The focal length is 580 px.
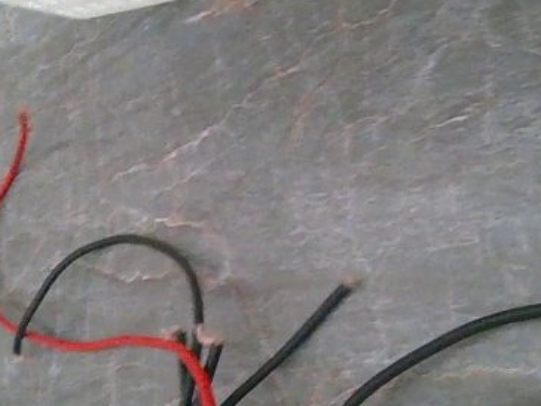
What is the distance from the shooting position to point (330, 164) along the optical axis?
177 millimetres

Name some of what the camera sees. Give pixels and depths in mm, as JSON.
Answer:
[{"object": "grey table", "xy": [474, 112], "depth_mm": 155}]

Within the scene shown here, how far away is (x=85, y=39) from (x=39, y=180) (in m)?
0.07

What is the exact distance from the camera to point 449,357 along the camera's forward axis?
0.14 meters

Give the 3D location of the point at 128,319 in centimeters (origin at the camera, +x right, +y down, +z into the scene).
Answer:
(-5.3, 4.3, 21.5)

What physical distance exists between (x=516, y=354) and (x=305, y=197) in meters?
0.08

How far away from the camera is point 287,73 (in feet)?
0.64

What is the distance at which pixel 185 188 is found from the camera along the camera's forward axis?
0.695 ft

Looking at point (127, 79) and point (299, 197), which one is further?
point (127, 79)

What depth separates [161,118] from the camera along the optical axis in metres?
0.23

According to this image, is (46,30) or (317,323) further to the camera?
(46,30)

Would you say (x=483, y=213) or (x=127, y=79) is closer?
(x=483, y=213)

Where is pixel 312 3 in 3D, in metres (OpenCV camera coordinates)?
(0.014, -0.065, 0.195)

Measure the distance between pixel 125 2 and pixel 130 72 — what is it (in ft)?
0.09

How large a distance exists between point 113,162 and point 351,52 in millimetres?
109

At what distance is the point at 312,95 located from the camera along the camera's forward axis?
0.19 m

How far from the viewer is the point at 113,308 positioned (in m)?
0.22

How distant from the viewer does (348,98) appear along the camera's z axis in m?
0.18
